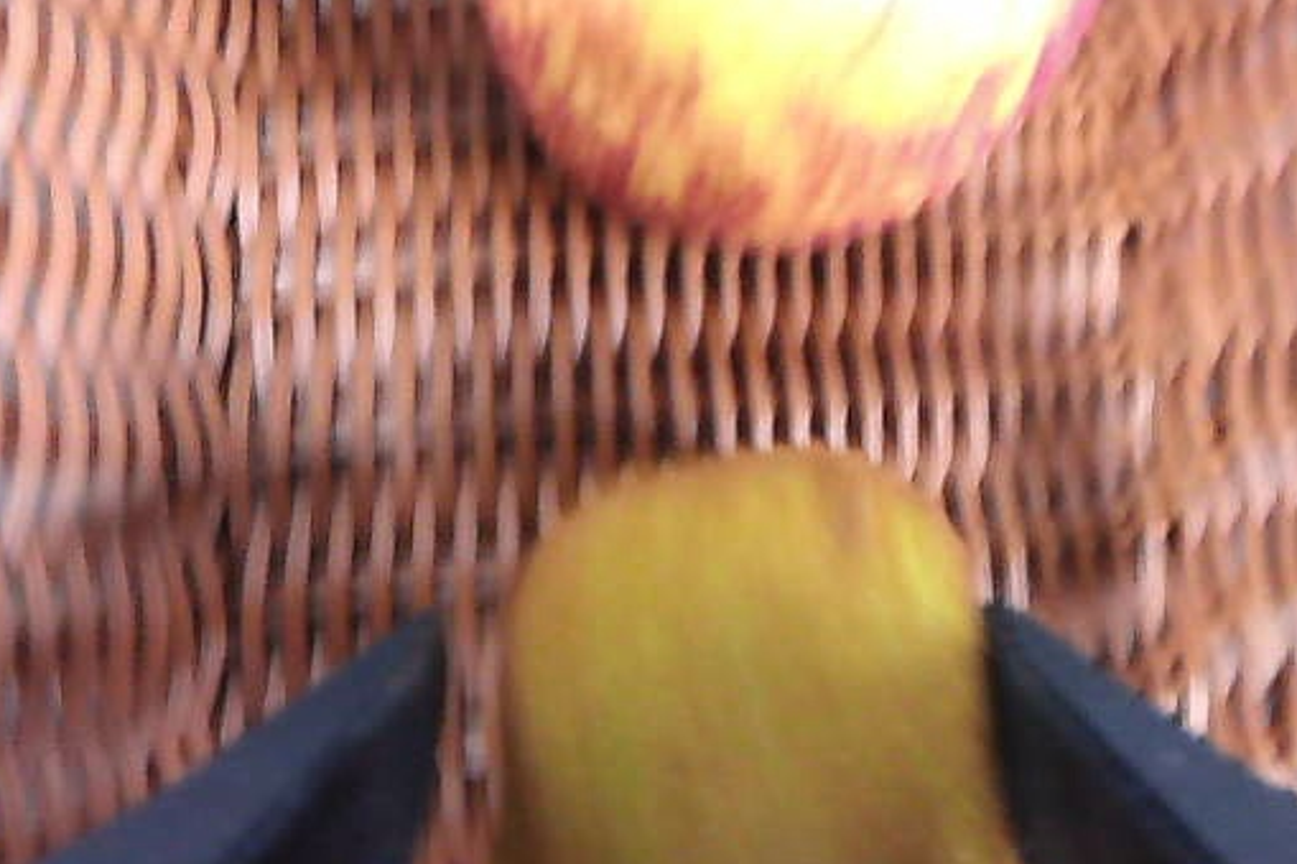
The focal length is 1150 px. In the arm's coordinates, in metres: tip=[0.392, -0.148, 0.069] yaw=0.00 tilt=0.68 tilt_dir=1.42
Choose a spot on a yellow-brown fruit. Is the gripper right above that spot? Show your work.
Yellow-brown fruit: pixel (750, 730)
Going straight down, the gripper lands at: (726, 639)
Gap right in the picture ≈ 0.000 m
Gap up in the picture ≈ -0.010 m
Picture right, in the arm's axes = (cos(yaw), sin(yaw)) = (cos(0.00), sin(0.00)) = (1.000, 0.000)
Picture up, in the arm's axes = (-sin(yaw), cos(yaw)) = (0.000, 1.000)
Move = gap right · picture right + gap up · picture up = 0.000 · (1.000, 0.000) + (-0.010) · (0.000, 1.000) = (0.000, -0.010) m
Goal = tip + move = (0.392, -0.148) + (0.000, -0.010) = (0.392, -0.158) m
Distance to move = √(0.000² + (-0.010)²) = 0.010 m
Lined up (within 0.02 m)? 0.010 < 0.02, so yes
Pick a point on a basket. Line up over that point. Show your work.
Basket: pixel (192, 409)
Going straight down, the gripper lands at: (726, 639)
Gap right in the picture ≈ -0.064 m
Gap up in the picture ≈ 0.029 m
Picture right, in the arm's axes = (cos(yaw), sin(yaw)) = (cos(0.00), sin(0.00)) = (1.000, 0.000)
Picture up, in the arm's axes = (-sin(yaw), cos(yaw)) = (0.000, 1.000)
Move = gap right · picture right + gap up · picture up = -0.064 · (1.000, 0.000) + 0.029 · (0.000, 1.000) = (-0.064, 0.029) m
Goal = tip + move = (0.392, -0.148) + (-0.064, 0.029) = (0.328, -0.119) m
Distance to move = √((-0.064)² + 0.029²) = 0.070 m
Already lined up (within 0.02 m)? 0.070 ≥ 0.02, so no
